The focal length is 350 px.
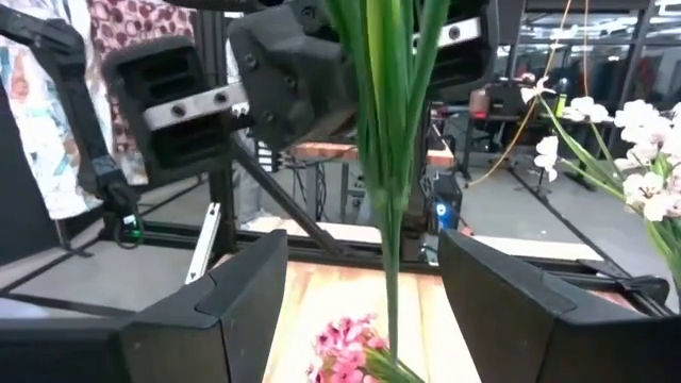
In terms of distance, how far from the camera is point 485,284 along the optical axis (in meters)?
0.078

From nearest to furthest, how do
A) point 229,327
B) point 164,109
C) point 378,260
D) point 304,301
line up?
point 229,327
point 164,109
point 304,301
point 378,260

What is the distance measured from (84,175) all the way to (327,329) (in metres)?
0.581

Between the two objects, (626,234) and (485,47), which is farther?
(626,234)

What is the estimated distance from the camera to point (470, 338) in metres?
0.086

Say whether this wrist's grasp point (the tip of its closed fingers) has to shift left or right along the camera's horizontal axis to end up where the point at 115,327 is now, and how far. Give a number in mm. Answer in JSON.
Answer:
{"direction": "left", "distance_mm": 33}

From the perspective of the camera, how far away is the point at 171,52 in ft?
0.513

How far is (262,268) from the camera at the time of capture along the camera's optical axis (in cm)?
7.7

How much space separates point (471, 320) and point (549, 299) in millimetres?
26

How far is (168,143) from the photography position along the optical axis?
6.57 inches

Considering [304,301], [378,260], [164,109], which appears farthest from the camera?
[378,260]

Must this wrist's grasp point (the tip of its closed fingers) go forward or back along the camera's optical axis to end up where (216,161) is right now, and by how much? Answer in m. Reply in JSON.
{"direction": "forward", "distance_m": 0.062}

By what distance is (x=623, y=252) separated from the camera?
238.1 centimetres

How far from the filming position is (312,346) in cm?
46.5

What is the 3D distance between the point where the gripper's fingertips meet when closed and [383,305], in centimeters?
47.6

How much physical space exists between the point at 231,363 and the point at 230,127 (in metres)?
0.126

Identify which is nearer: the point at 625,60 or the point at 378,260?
the point at 378,260

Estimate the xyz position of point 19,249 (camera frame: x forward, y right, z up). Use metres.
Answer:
(2.303, -2.156, -0.414)

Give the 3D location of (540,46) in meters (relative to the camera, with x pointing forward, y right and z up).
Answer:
(3.680, 2.203, 1.544)

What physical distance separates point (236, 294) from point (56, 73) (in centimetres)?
76.9

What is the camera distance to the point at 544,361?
0.200ft

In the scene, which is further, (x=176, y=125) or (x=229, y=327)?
(x=176, y=125)

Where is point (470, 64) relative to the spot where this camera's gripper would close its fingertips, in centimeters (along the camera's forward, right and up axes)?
(6.8, 5.9, 8.3)

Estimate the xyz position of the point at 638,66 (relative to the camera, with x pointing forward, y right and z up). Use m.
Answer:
(3.599, 3.209, 1.297)

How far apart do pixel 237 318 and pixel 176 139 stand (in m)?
0.129

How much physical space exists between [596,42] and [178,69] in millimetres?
4708

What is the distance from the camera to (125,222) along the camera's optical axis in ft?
2.506
